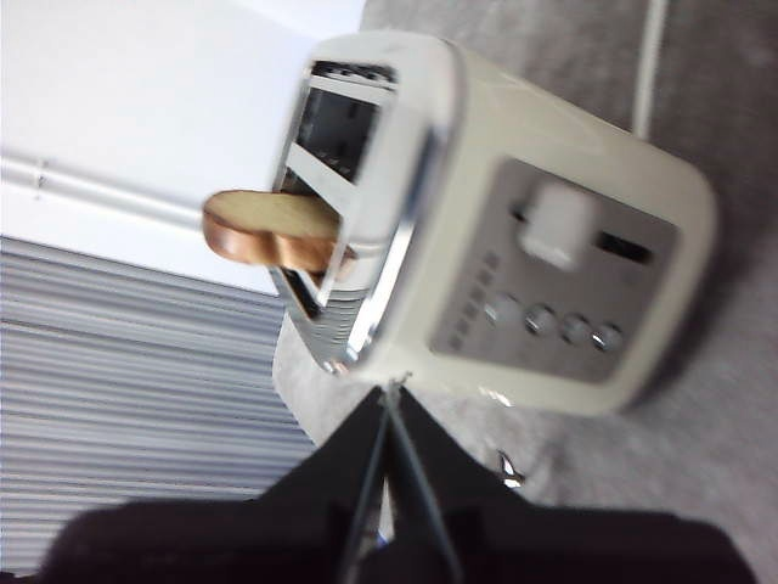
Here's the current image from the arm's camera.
The toaster at (519, 256) lands on which side, right or left, if the image is flipped top-to-bottom?
=> Right.
If the bread at (285, 230) were nudged slightly to the left from the camera's view, would the bread at (285, 230) and the toaster at (519, 256) end up closer together or further apart?
=> Further apart.
